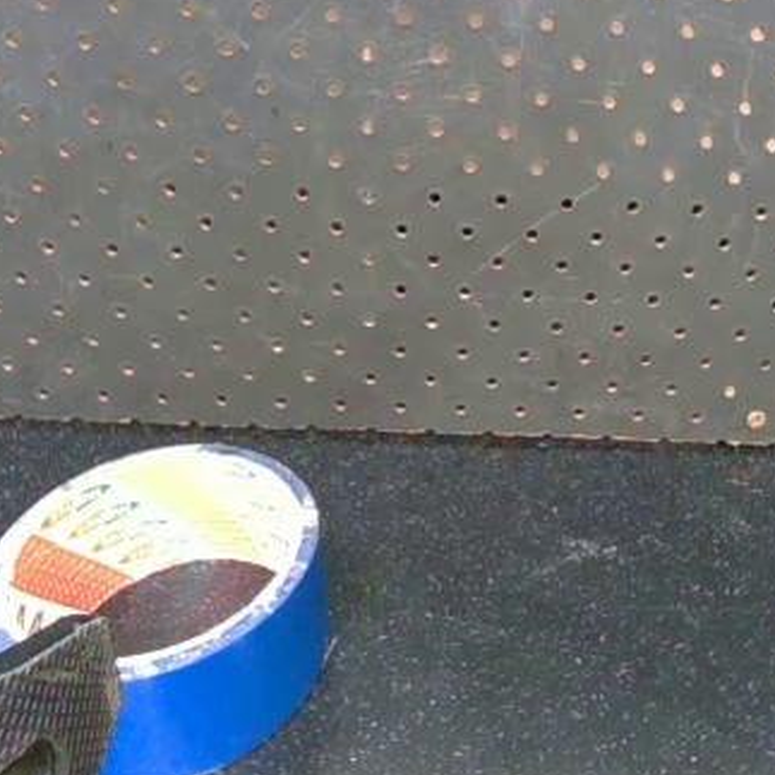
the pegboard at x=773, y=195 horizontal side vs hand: right
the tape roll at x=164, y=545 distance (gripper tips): 20.4 cm
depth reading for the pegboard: 30.3 cm
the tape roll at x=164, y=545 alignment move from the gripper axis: left 11.1 cm, down 10.3 cm
